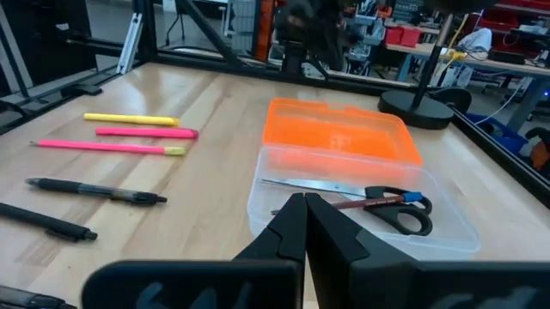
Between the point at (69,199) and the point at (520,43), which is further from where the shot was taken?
The point at (520,43)

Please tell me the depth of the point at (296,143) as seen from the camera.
Roughly 0.410 metres

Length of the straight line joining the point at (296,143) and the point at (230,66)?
Roughly 0.375 metres

